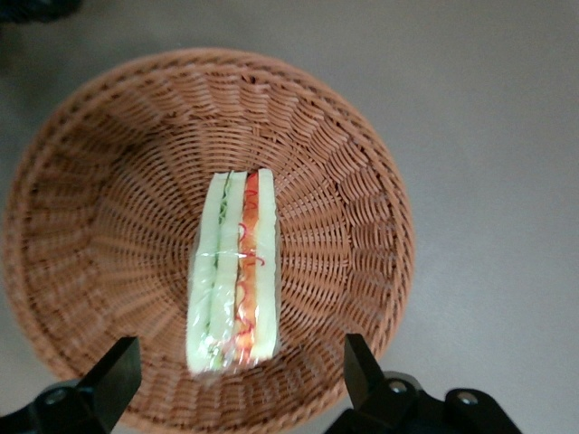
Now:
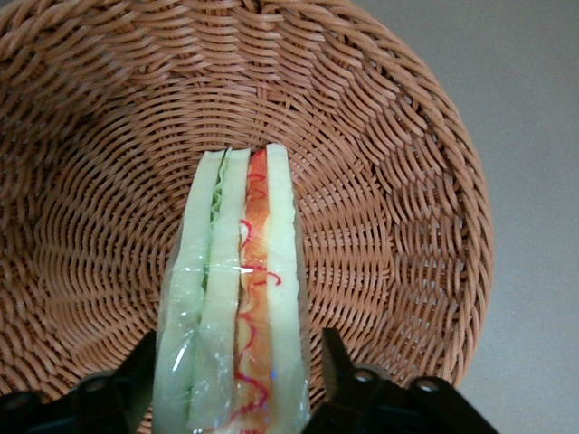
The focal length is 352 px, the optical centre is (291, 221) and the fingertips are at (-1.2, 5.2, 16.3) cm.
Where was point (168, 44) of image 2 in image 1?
[191, 100]
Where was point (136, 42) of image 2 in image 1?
[169, 99]
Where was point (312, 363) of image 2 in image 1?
[291, 328]
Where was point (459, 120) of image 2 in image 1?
[389, 157]
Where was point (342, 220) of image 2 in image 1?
[313, 222]
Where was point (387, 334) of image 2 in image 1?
[345, 307]
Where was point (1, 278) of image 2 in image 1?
[69, 261]
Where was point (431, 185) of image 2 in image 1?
[373, 200]
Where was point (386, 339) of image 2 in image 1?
[345, 310]
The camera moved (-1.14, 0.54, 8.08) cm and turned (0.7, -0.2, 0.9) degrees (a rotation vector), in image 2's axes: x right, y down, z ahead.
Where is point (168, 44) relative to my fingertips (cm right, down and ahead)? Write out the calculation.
In image 1: (191, 100)
Lens distortion: small
With the camera's turn undone = (191, 100) rotated by (-0.7, 0.2, -0.9) degrees = (191, 106)
Disparity in y = 106 - 44 = 62 px
Pixels from centre = 106 - 221 = -115 px
Depth = (focal length * move down - pixels from centre * move ahead) / disparity = (352 * 0.54 - (-115) * 8.08) / 62 = (190.08 - (-929.2)) / 62 = 1119.28 / 62 = 18.1 cm
Right of the camera = (x - centre x) * depth / focal length = (168 - 291) * 18.1 / 352 = -6.3 cm
Down from the camera = (y - centre y) * depth / focal length = (44 - 221) * 18.1 / 352 = -9.1 cm
From the fingertips = (right, down, depth) - fingertips = (-6.3, -9.1, 18.1) - (-1.2, 5.2, 16.3) = (-5.1, -14.3, 1.8) cm
Is that point where the fingertips would close? no
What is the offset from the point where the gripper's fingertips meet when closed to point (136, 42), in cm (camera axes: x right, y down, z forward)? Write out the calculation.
In image 1: (169, 99)
Lens distortion: small
With the camera's turn undone = (169, 99) rotated by (-0.7, 0.2, -0.9) degrees = (169, 106)
Disparity in y = 106 - 42 = 64 px
Pixels from centre = 106 - 221 = -115 px
Depth = (focal length * move down - pixels from centre * move ahead) / disparity = (352 * 0.54 - (-115) * 8.08) / 64 = (190.08 - (-929.2)) / 64 = 1119.28 / 64 = 17.5 cm
Right of the camera = (x - centre x) * depth / focal length = (136 - 291) * 17.5 / 352 = -7.7 cm
Down from the camera = (y - centre y) * depth / focal length = (42 - 221) * 17.5 / 352 = -8.9 cm
From the fingertips = (right, down, depth) - fingertips = (-7.7, -8.9, 17.5) - (-1.2, 5.2, 16.3) = (-6.5, -14.1, 1.2) cm
Is that point where the fingertips would close? no
